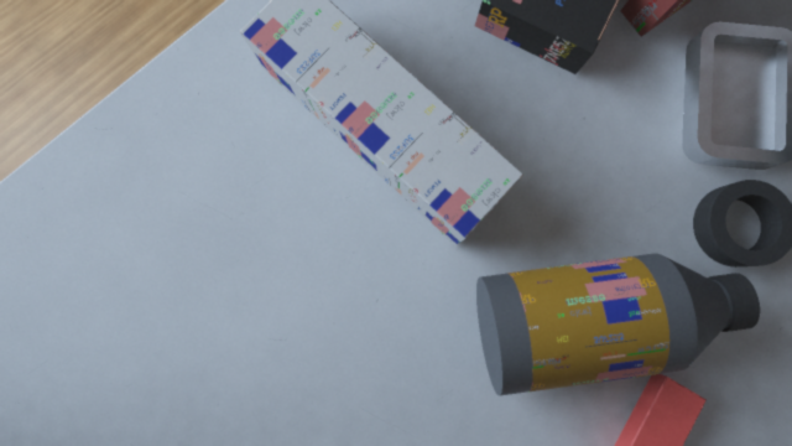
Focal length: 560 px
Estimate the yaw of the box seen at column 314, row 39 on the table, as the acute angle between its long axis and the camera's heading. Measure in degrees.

47

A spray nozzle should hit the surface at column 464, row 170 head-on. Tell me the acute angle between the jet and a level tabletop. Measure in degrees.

90

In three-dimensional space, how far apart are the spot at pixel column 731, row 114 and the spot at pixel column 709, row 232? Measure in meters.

0.08

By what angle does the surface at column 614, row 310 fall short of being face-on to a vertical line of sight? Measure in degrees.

13

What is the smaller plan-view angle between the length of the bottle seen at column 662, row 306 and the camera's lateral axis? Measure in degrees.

8

